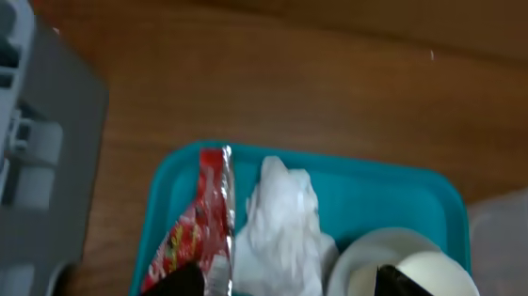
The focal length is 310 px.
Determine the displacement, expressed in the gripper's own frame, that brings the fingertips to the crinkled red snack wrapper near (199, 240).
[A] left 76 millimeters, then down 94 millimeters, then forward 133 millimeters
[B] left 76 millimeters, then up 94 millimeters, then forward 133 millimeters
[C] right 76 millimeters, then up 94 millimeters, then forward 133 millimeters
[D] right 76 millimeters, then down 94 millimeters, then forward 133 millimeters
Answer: [A]
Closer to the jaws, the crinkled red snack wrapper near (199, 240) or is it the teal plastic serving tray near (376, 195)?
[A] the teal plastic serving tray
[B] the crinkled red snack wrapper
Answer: [B]
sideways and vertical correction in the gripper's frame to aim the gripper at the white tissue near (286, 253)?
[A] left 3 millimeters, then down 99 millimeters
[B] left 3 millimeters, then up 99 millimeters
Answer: [A]
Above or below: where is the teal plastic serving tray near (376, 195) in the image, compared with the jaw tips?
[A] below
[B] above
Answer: [B]
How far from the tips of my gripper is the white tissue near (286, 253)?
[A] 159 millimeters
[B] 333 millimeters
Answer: [A]
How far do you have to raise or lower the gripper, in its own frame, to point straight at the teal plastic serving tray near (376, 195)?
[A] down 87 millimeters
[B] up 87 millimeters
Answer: [A]
